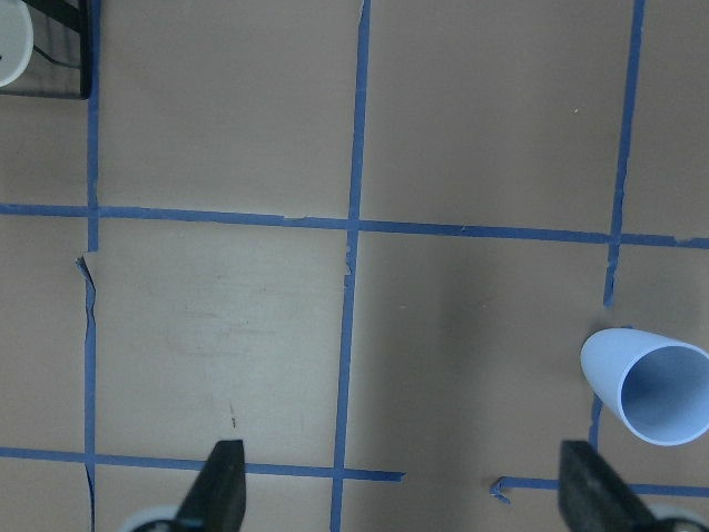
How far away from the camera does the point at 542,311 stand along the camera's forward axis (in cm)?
47.9

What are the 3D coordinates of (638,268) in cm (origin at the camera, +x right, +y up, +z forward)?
(26.2, -0.3, 47.4)

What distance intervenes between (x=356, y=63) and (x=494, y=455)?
38.6 centimetres

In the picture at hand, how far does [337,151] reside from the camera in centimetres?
46.9

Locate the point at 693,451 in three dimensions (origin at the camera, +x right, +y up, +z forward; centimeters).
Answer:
(32.6, -17.8, 49.0)

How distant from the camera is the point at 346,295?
1.576 ft

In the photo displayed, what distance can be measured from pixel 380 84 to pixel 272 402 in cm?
31.1

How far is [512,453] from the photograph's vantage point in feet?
1.611

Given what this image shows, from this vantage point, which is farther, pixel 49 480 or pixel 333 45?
pixel 49 480

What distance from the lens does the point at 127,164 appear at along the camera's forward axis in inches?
18.62

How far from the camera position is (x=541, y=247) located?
47.4 centimetres

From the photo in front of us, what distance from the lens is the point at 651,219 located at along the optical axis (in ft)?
1.543

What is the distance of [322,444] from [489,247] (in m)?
0.244

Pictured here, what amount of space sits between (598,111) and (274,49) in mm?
296

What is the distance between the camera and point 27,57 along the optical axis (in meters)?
0.387

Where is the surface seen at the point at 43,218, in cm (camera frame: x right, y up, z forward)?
(-28.7, 4.4, 47.8)

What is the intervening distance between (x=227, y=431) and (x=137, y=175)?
254 millimetres

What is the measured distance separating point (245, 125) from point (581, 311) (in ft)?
1.159

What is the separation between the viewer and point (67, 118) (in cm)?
47.0

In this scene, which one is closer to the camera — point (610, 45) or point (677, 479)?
point (610, 45)
